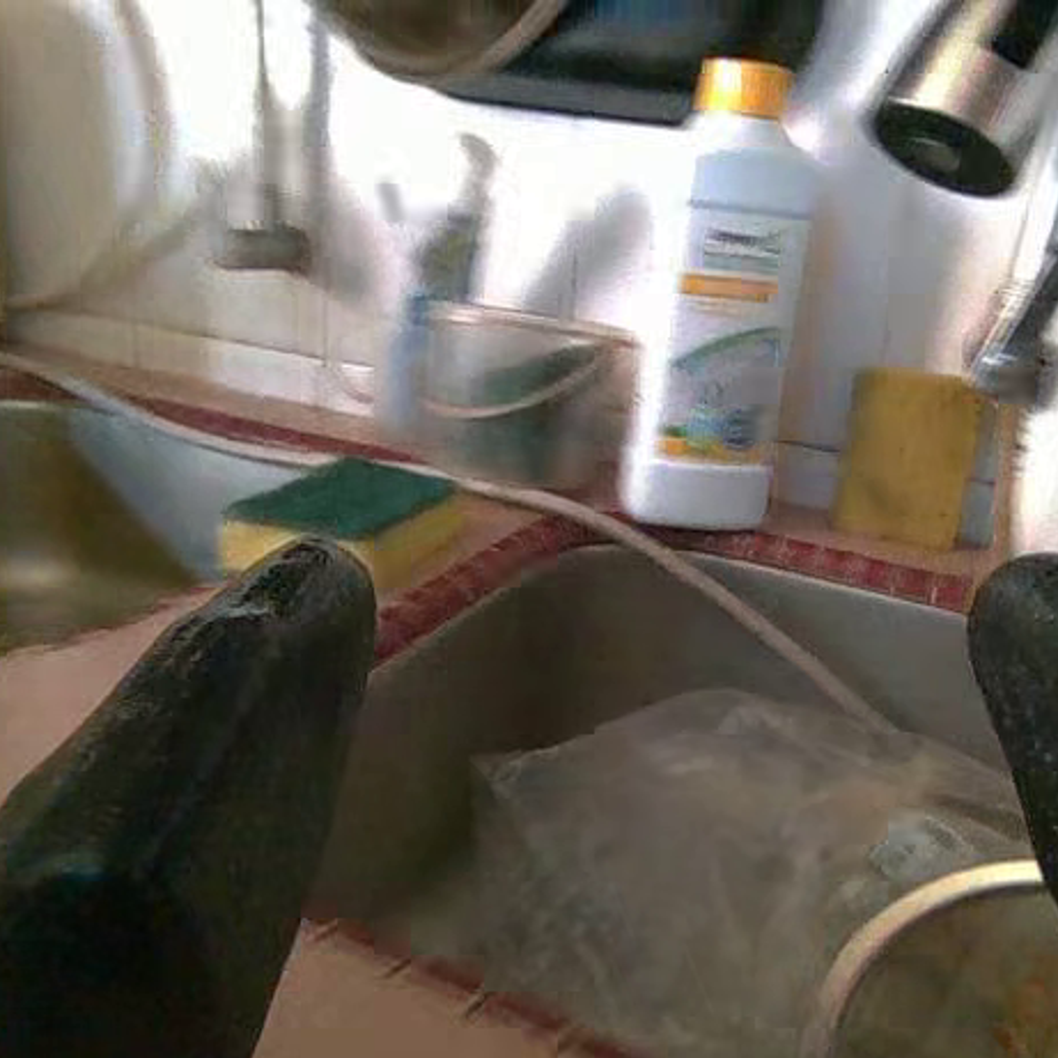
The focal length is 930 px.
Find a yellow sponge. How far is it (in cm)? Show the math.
Pixel: (393, 517)
Edges: (233, 507), (454, 536)
Apparent span = √((454 − 233)² + (536 − 507)²) = 223 px
True span ≈ 9.4 cm
Depth = focal length × true span / apparent span = 930 × 9.4 / 223 = 39.2 cm
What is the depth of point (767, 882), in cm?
39.4
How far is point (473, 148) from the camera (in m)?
0.482
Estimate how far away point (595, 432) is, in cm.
49.2
